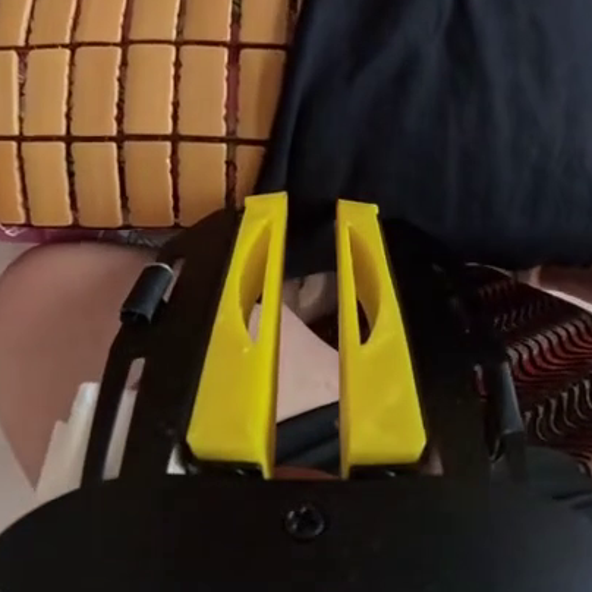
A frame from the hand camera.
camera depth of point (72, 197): 17.0cm.
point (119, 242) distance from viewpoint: 18.6cm.
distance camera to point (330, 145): 16.3cm.
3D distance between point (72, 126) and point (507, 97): 20.6cm.
